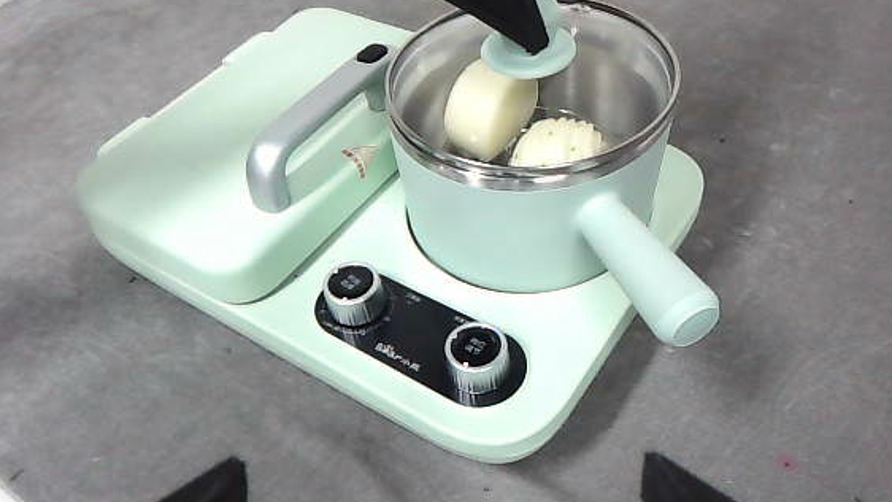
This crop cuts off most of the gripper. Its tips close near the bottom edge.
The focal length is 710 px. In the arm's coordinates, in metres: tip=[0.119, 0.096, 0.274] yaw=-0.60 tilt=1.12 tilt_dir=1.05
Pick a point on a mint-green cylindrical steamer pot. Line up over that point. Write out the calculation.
Mint-green cylindrical steamer pot: at (510, 229)
Spot straight below the gripper: below the image
Offset right in the image ≈ 0.012 m
Offset up in the image ≈ 0.218 m
Image right, in the arm's axes = (cos(yaw), sin(yaw)) = (cos(-0.60), sin(-0.60)) = (0.825, -0.565)
Image up, in the arm's axes = (-sin(yaw), cos(yaw)) = (0.565, 0.825)
Move = offset right × image right + offset up × image up = 0.012 × (0.825, -0.565) + 0.218 × (0.565, 0.825) = (0.133, 0.173) m
Goal = tip + move = (0.119, 0.096) + (0.133, 0.173) = (0.252, 0.269) m
Distance to move = √(0.133² + 0.173²) = 0.218 m
Already lined up (within 0.02 m)? 0.218 ≥ 0.02, so no
